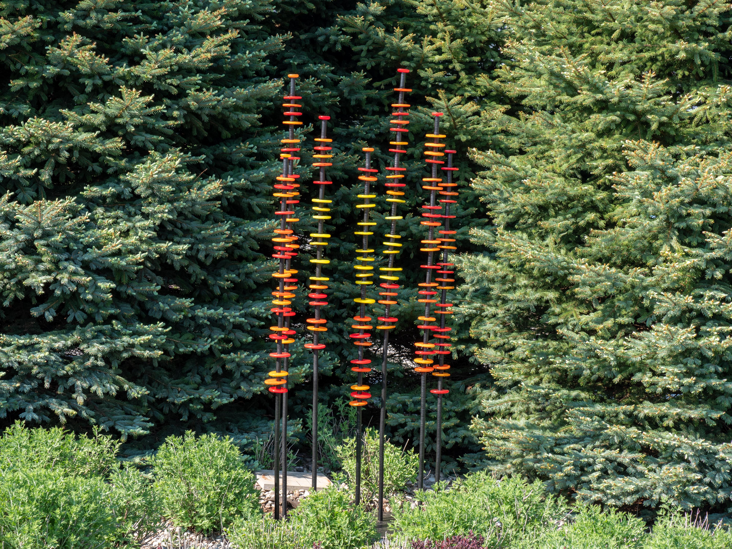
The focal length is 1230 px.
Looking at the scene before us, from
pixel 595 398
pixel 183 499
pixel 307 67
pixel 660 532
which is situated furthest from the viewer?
pixel 307 67

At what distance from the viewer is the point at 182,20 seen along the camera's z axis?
10.4 metres

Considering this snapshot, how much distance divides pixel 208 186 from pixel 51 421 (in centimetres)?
222

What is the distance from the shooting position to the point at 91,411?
30.1ft

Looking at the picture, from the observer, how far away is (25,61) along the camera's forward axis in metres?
9.45

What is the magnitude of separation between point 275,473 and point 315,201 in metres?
1.87

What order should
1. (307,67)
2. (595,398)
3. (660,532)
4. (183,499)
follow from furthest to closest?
(307,67) → (595,398) → (183,499) → (660,532)

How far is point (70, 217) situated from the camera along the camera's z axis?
961 cm

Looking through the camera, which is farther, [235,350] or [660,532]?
[235,350]

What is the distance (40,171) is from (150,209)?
0.92m

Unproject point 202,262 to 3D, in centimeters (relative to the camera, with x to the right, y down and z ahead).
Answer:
(-142, -11, 1073)

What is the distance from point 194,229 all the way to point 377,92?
301cm

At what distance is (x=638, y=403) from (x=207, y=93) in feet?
13.7

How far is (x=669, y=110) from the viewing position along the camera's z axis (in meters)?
8.79

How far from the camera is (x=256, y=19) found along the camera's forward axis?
36.6ft

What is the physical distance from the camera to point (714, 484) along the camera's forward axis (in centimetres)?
813

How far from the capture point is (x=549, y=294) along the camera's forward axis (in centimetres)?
991

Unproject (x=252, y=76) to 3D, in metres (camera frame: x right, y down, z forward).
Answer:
(-1.08, -1.89, 11.75)

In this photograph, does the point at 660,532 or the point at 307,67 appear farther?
the point at 307,67

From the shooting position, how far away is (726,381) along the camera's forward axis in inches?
326

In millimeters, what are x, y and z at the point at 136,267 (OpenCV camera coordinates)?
(-1750, -57, 9406)

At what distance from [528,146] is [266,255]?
279 cm
